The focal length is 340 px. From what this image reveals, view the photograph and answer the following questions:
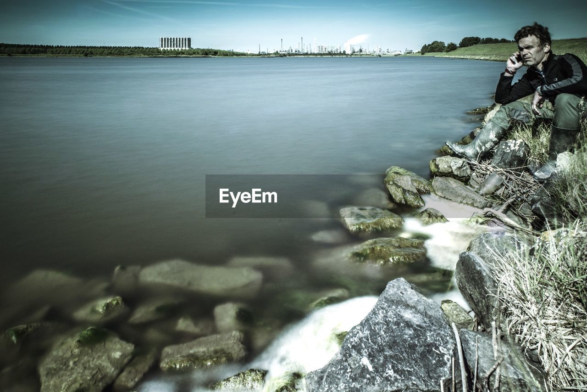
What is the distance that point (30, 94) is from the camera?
23.5 m

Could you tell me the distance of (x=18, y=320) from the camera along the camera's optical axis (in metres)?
4.27

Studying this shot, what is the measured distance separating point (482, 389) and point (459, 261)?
1729mm

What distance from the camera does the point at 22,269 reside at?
5273mm

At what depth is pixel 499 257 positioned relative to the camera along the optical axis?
337cm

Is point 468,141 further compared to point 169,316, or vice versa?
point 468,141

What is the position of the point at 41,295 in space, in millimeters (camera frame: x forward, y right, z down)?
(4684, -3432, 1350)

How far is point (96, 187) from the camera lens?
8188 millimetres

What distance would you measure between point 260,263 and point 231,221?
5.28ft

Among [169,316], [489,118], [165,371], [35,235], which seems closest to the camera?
[165,371]

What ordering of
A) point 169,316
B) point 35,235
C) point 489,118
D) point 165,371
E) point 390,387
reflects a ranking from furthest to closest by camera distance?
point 489,118
point 35,235
point 169,316
point 165,371
point 390,387

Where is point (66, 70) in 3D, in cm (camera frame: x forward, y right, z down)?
(5253, -3457, -1912)

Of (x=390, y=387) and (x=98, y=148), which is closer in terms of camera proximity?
(x=390, y=387)

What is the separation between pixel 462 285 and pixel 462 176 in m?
4.52

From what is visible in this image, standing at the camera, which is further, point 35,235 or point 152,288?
point 35,235

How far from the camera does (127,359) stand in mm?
3680

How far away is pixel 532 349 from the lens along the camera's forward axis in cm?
259

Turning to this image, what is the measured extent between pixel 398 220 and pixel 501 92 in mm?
3102

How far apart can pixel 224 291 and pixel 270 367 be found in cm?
140

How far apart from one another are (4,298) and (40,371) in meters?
1.73

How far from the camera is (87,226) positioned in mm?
6480

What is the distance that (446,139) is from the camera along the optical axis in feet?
40.6

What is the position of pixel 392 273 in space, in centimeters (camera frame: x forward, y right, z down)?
(490, 141, 110)
